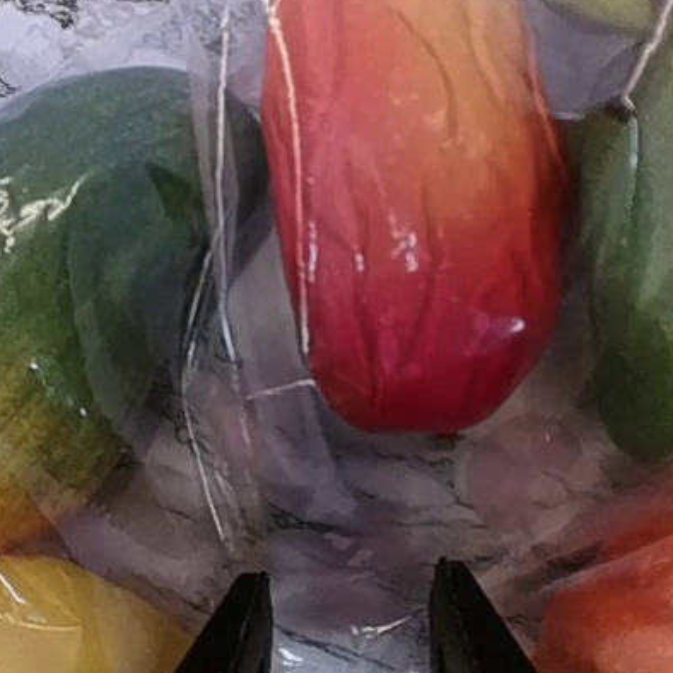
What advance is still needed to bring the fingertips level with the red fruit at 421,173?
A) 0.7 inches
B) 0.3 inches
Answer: A
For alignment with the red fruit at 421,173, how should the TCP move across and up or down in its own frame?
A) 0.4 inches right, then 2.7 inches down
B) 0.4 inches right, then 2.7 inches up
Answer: B
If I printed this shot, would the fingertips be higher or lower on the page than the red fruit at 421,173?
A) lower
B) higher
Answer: A
